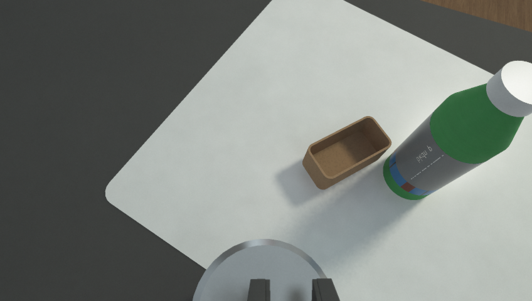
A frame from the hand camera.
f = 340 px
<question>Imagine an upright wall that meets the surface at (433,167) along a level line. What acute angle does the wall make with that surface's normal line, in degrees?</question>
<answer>90</answer>
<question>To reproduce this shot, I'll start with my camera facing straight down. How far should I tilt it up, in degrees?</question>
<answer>25</answer>
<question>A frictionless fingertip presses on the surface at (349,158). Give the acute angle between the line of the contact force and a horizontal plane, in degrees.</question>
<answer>90</answer>
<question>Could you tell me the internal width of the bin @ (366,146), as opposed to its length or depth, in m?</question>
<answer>0.03</answer>
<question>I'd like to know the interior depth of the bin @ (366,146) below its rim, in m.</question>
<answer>0.03</answer>
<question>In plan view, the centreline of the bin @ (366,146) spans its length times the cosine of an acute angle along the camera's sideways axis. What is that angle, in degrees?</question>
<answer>30</answer>
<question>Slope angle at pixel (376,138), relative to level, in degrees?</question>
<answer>90</answer>
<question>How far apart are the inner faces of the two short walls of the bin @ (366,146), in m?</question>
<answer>0.07</answer>
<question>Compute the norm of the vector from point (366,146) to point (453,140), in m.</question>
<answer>0.11</answer>
